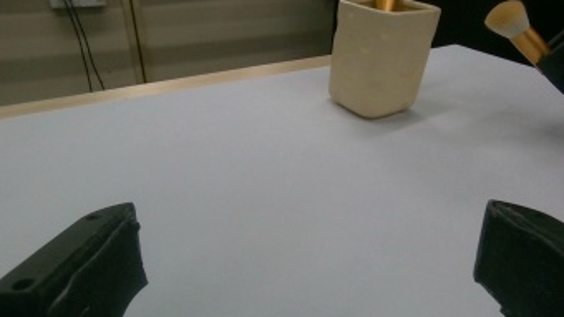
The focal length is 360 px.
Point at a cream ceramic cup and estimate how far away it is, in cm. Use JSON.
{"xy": [382, 39], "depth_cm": 33.8}
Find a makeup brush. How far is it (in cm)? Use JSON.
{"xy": [508, 19], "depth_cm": 33.4}
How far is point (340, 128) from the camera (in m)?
0.375
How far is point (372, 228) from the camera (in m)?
0.254
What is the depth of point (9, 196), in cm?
26.7
